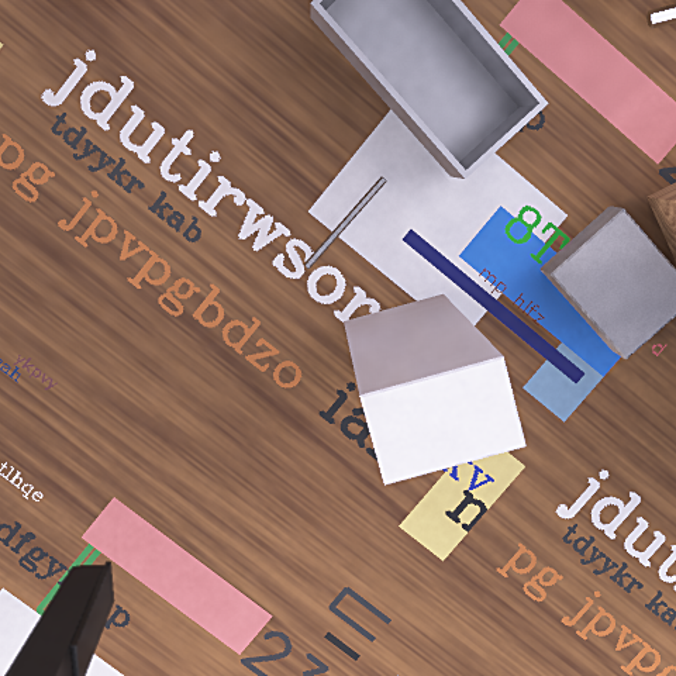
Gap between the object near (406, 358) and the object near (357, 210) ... 2.8 cm
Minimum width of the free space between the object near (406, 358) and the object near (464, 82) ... 5.2 cm
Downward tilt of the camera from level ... 80 degrees
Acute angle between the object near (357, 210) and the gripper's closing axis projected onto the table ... 49 degrees
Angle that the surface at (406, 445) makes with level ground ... 0 degrees
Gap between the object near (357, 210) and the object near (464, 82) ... 2.2 cm
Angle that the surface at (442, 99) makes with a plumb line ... 90 degrees
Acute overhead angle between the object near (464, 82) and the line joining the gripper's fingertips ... 47 degrees
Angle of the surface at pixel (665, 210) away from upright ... 0 degrees
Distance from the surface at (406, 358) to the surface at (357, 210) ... 12.0 cm
